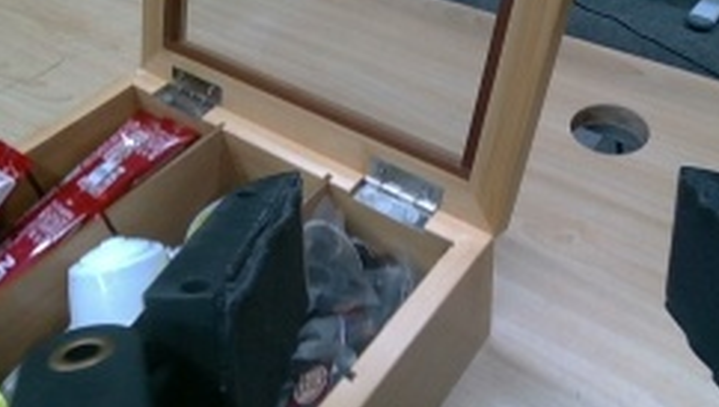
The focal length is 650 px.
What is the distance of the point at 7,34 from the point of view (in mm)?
558

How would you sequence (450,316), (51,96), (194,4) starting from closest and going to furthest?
1. (450,316)
2. (194,4)
3. (51,96)

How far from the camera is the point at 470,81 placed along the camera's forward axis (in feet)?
0.866

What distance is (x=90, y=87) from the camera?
0.492 meters

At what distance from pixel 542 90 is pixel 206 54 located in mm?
186

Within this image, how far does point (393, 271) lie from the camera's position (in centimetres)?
28.3

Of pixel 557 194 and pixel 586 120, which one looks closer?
pixel 557 194

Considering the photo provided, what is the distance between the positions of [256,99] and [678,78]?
0.292 m

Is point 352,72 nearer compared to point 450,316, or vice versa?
point 450,316

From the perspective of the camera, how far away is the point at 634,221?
0.346 meters

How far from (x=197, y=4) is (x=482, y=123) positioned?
178 millimetres

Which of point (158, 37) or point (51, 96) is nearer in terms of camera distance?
point (158, 37)

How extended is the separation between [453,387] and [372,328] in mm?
62

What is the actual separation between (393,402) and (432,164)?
0.316 ft

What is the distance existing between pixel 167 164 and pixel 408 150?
115 mm

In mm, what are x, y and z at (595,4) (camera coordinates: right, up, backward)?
(628, 529, -1632)

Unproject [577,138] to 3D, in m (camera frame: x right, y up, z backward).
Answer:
(0.142, 0.042, -0.405)

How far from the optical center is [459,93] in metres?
0.267

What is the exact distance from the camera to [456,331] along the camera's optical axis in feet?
0.881

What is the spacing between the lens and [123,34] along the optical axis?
1.771 feet

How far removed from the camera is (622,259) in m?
0.330

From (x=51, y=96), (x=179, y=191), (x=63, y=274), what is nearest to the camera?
(x=63, y=274)

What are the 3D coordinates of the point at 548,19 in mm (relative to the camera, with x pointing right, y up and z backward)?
(68, 66, -223)
